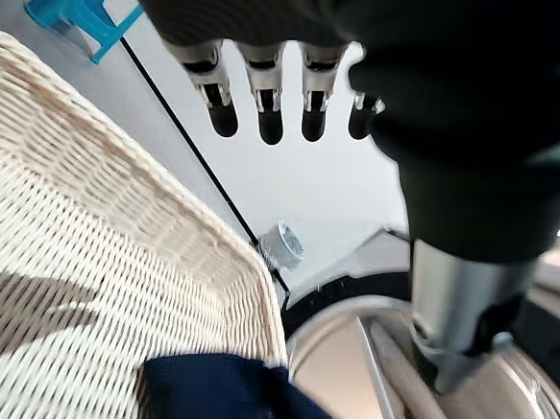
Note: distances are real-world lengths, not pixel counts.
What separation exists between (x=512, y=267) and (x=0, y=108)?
0.931ft

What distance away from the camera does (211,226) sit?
0.303 metres

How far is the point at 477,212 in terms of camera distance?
0.214ft

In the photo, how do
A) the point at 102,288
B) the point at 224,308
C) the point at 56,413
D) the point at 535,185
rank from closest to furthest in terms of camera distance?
the point at 535,185 → the point at 56,413 → the point at 102,288 → the point at 224,308

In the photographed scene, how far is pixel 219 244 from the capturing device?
1.033ft

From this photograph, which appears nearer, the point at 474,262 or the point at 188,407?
the point at 474,262

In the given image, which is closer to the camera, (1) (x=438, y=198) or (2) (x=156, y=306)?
(1) (x=438, y=198)

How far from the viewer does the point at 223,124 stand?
0.159 meters

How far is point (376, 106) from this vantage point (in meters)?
0.150

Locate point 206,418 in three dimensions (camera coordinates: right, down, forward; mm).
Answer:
(-50, 145, 203)

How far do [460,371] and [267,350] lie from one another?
0.701ft

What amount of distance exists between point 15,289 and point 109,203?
0.096 m

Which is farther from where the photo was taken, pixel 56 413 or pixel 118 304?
pixel 118 304

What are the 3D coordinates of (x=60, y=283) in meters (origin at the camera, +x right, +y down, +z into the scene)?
(-0.151, 0.051, 0.204)

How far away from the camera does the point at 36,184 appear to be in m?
0.223

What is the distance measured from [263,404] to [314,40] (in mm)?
244

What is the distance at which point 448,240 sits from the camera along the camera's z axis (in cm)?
7.4

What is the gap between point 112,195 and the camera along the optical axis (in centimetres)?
25.5

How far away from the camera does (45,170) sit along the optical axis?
0.229 metres

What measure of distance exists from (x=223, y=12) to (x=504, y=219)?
78mm

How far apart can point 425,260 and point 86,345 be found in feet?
0.719

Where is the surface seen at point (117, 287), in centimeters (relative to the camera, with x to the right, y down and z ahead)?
(-13.2, 6.3, 24.1)

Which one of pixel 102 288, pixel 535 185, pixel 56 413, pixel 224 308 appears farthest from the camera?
pixel 224 308
